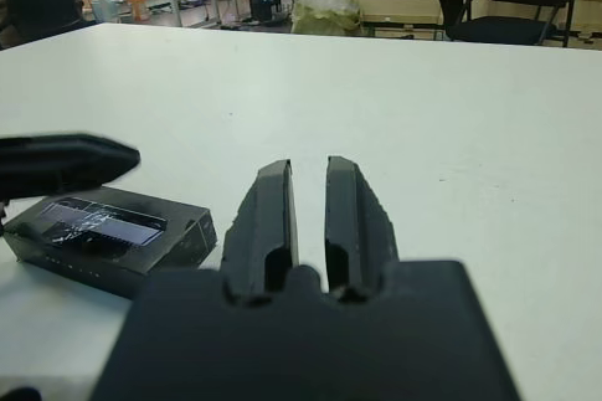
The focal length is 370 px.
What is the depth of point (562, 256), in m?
0.204
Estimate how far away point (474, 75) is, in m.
0.483
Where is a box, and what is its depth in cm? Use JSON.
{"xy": [103, 237], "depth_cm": 20.7}
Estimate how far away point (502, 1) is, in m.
2.088
